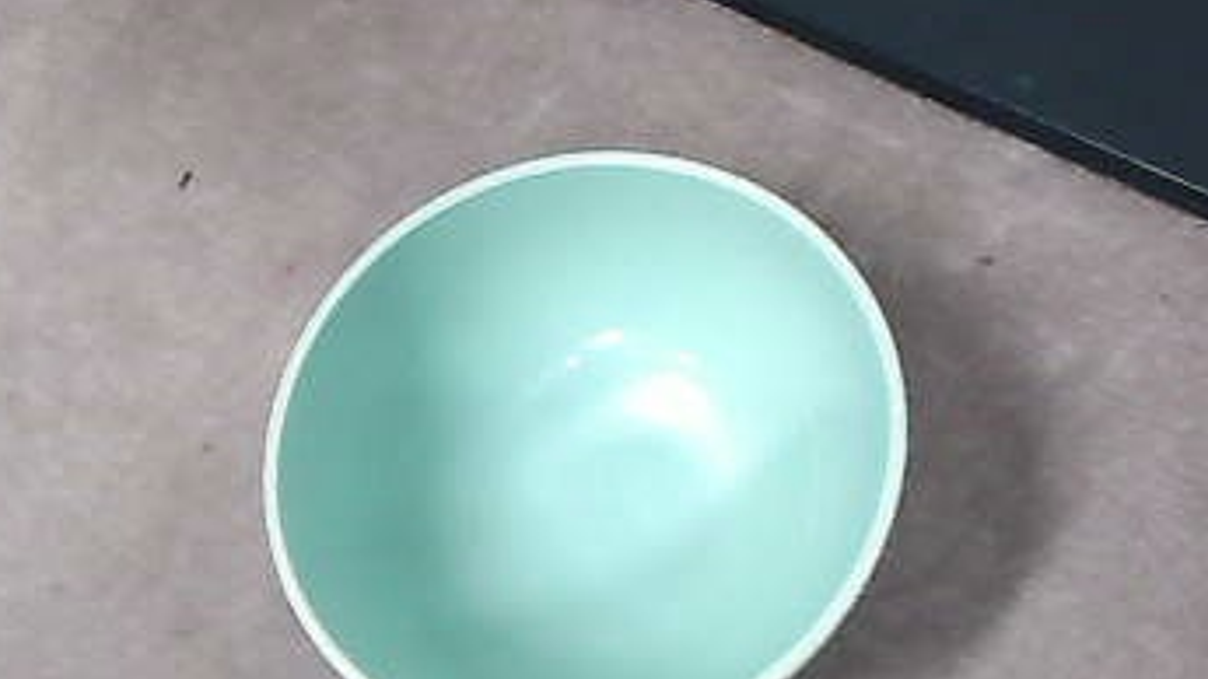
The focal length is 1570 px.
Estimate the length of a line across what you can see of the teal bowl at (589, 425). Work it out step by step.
Physical size ≈ 11.7 cm
Edges: (263, 485), (905, 427)
Apparent size = √((905 - 263)² + (485 - 427)²) = 645 px
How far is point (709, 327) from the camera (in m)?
0.328
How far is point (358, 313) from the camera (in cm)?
32.5
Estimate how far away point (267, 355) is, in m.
0.386
